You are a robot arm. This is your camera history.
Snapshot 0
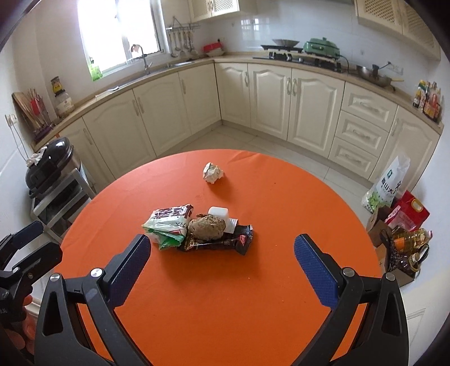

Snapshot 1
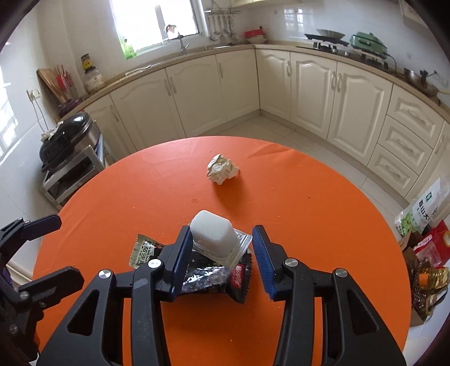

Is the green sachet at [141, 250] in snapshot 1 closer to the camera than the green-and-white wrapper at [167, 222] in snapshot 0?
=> yes
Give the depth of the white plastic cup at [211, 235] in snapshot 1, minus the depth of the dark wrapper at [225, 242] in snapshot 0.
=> -9.2 cm
